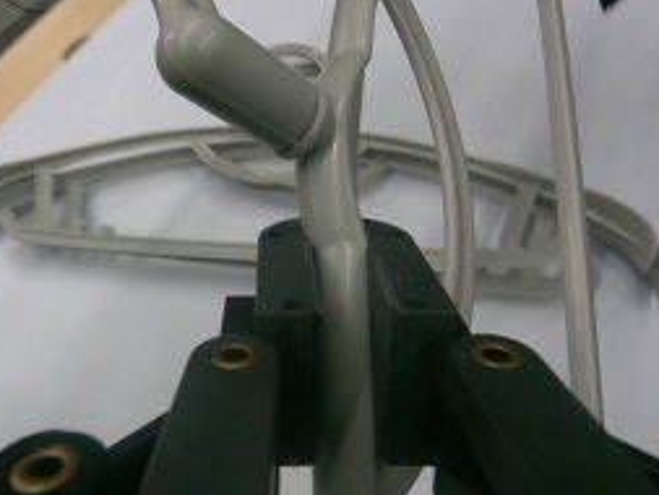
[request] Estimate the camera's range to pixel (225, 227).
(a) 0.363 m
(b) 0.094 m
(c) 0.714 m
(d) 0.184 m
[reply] a
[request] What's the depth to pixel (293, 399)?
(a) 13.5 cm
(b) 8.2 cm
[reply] b
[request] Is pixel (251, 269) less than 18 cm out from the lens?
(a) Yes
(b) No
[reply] b
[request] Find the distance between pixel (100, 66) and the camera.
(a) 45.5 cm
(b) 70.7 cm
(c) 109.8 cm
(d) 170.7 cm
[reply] a
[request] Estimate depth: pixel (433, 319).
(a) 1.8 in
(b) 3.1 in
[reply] b
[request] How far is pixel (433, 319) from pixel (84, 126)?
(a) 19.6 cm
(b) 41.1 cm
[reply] b
